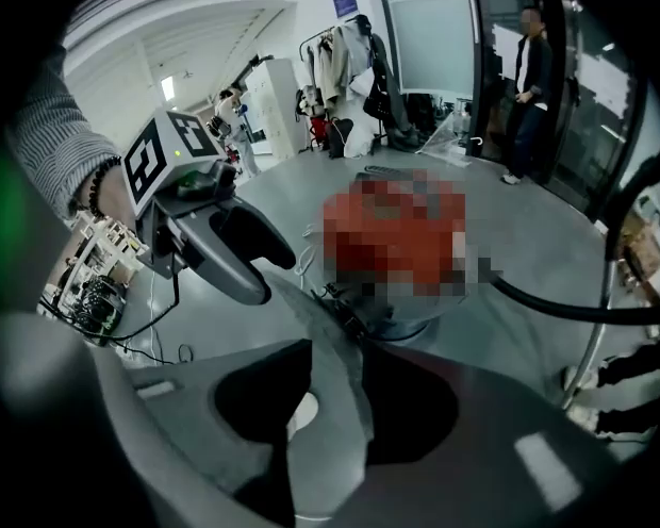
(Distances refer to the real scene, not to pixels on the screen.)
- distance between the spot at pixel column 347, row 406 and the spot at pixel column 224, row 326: 604 mm
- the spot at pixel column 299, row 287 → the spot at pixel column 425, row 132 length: 2337 mm
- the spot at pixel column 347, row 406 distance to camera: 390 mm
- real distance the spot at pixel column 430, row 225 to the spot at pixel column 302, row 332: 543 mm
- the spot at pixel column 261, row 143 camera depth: 4303 mm
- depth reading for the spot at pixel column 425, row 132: 1486 mm
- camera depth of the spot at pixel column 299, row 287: 681 mm
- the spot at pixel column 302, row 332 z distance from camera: 566 mm
